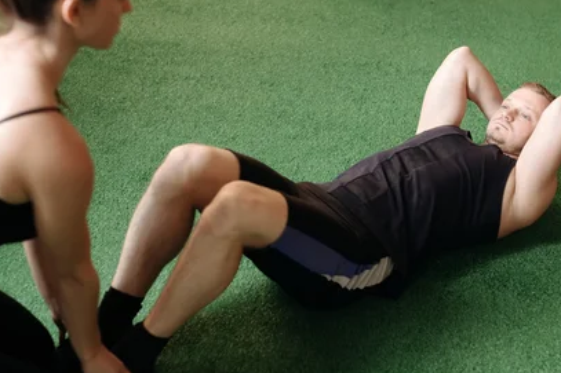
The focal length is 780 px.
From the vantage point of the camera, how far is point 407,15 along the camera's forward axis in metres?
2.77

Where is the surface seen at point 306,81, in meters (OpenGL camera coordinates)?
(0.08, 0.32, -2.38)

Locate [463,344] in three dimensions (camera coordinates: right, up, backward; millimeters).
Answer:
(357, -309, -1519)

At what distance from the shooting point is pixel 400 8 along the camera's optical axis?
282 cm

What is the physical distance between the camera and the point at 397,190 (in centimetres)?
161

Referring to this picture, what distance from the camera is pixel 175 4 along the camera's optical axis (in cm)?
280

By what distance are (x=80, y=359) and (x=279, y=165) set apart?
84cm

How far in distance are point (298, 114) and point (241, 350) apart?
0.88 m

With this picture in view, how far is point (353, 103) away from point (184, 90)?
504mm

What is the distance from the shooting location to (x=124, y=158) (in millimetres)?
2017

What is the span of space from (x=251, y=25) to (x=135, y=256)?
4.67ft

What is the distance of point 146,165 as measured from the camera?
2.00 metres

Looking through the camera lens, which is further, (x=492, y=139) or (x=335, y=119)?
(x=335, y=119)

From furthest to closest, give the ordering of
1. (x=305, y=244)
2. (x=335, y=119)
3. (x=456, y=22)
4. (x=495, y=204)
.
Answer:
(x=456, y=22) → (x=335, y=119) → (x=495, y=204) → (x=305, y=244)

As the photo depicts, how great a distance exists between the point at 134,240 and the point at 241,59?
1.16 meters

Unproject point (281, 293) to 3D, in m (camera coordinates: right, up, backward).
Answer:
(0.00, -0.22, -1.64)

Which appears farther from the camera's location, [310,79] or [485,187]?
[310,79]

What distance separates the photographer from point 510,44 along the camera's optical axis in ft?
8.55

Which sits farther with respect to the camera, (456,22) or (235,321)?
(456,22)

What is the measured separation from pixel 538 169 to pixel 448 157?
191 millimetres

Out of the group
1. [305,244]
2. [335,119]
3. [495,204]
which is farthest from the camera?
[335,119]

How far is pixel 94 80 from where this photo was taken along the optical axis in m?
2.36

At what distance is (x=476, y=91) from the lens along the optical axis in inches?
74.9
